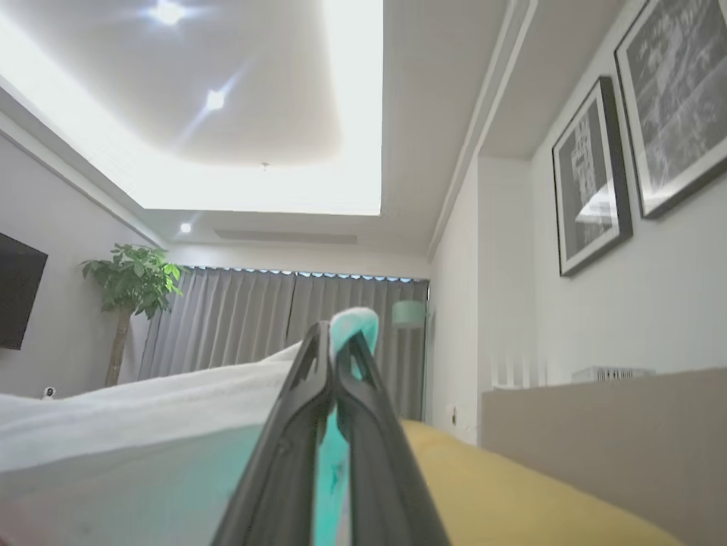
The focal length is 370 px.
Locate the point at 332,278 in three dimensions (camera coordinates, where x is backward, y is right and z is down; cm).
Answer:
(-400.2, -33.9, 6.4)

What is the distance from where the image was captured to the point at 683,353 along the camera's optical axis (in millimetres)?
936

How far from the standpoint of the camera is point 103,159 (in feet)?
9.504

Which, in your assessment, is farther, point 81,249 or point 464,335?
point 81,249

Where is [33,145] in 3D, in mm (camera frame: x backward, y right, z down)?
(-2500, -2358, -926)

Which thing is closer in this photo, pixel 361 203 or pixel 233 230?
pixel 361 203

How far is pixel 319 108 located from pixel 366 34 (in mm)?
556

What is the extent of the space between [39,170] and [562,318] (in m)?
3.496

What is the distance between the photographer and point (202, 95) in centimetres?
231.2

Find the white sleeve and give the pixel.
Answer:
(149, 448)

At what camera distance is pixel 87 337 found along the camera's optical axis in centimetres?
299.8

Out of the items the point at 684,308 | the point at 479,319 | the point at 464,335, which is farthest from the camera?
the point at 464,335

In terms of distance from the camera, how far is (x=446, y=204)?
2960mm

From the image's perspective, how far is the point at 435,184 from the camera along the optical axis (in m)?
2.818

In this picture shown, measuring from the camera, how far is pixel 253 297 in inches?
155.12

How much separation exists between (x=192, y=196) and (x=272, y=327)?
1.482 metres

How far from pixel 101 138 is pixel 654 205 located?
10.894 feet

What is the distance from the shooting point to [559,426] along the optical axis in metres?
0.946
